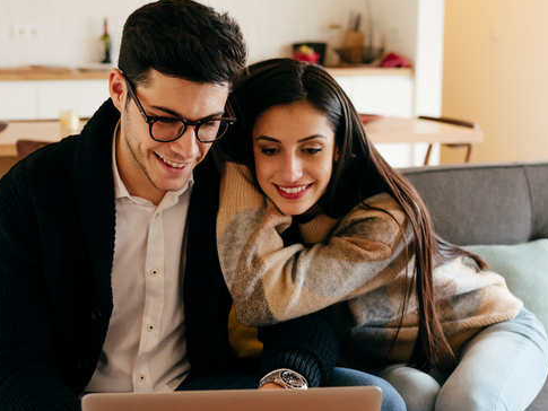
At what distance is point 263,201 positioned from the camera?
145 centimetres

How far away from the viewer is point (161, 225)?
1.35 meters

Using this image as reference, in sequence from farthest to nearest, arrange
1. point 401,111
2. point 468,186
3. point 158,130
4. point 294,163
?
1. point 401,111
2. point 468,186
3. point 294,163
4. point 158,130

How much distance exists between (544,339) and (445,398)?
39 cm

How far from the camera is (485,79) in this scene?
5.80 m

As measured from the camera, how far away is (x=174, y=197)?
4.43ft

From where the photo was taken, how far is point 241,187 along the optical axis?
56.5 inches

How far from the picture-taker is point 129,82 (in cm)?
121

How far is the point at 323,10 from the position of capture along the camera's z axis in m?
5.42

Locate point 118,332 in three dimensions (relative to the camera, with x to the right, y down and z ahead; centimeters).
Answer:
(-28, 23, 135)

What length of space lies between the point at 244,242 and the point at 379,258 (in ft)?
0.84

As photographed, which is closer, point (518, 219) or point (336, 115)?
point (336, 115)

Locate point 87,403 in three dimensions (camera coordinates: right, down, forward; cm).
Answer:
(-18, 19, 73)

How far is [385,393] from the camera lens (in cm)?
129

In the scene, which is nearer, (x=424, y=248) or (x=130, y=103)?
(x=130, y=103)

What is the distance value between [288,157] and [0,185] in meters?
0.51

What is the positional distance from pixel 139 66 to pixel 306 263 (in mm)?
482

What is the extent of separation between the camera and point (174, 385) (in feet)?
4.56

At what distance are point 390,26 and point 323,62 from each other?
500 mm

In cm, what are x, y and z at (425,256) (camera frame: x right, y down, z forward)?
(29, 10, 152)

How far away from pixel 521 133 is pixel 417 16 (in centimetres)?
121

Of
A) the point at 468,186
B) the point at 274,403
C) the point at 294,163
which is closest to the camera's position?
the point at 274,403
